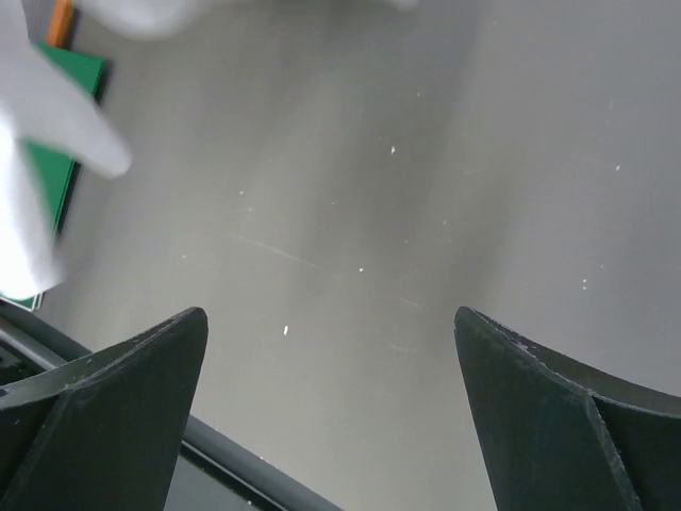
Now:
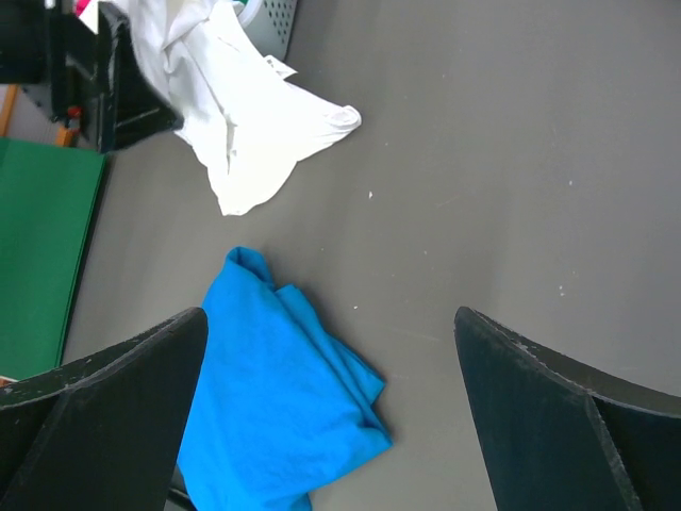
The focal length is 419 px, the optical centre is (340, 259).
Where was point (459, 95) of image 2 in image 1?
[505, 47]
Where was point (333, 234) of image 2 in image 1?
[345, 190]
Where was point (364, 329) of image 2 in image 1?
[368, 295]
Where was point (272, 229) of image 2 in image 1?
[279, 176]
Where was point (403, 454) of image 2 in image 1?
[395, 426]
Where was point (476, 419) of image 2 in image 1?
on the gripper
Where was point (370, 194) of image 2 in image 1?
[393, 149]
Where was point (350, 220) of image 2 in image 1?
[365, 177]
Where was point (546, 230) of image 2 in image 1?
[580, 214]
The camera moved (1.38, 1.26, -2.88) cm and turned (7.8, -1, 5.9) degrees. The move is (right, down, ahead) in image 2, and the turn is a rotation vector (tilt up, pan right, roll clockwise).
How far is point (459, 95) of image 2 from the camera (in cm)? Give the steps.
Match in image 1: (505, 47)
Lens distortion: small
With the camera's turn undone = (505, 47) rotated by (-7.8, 1, -5.9) degrees = (485, 98)
Disparity in x = 485 - 459 = 26 px
Pixels from centre = 485 - 340 = 145 px
Depth = (focal length * move right - pixels from centre * move ahead) / disparity = (419 * 1.38 - 145 * (-2.88)) / 26 = (578.22 - (-417.6)) / 26 = 995.82 / 26 = 38.3 cm
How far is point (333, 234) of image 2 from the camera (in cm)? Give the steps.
Match in image 1: (345, 190)
Lens distortion: small
With the camera's turn undone = (345, 190) rotated by (-7.8, 1, -5.9) degrees = (348, 247)
Disparity in x = 348 - 333 = 15 px
Pixels from centre = 348 - 340 = 8 px
Depth = (focal length * move right - pixels from centre * move ahead) / disparity = (419 * 1.38 - 8 * (-2.88)) / 15 = (578.22 - (-23.04)) / 15 = 601.26 / 15 = 40.1 cm
